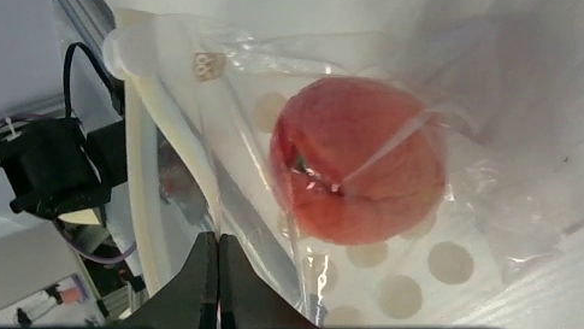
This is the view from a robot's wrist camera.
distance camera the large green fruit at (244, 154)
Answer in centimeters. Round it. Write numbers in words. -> not visible
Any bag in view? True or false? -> true
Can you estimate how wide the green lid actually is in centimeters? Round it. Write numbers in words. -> can't see any green lid
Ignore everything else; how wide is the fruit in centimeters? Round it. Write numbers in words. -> six centimetres
